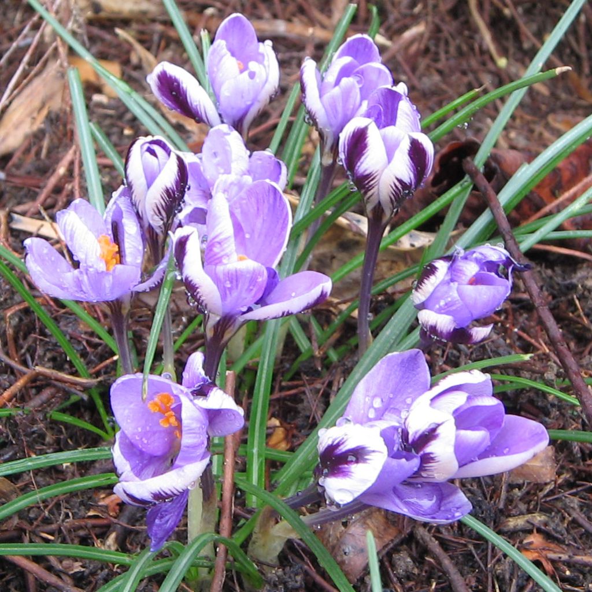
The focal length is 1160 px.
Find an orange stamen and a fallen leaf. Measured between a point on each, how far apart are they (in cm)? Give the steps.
Orange stamen: at (166, 411), depth ≈ 29.9 cm
Fallen leaf: at (356, 539), depth ≈ 36.8 cm
Difference across the image ≈ 7.1 cm
Depth difference = 36.8 - 29.9 = 6.9 cm
Total distance = √(difference across the image² + depth difference²) = √(7.1² + 6.9²) = 9.9 cm
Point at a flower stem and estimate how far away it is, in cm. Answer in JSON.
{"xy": [369, 276], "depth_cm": 36.5}
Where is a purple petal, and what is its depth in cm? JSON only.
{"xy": [509, 448], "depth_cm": 29.8}
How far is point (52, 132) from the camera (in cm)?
53.2
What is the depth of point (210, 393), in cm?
28.8
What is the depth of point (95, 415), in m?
0.403
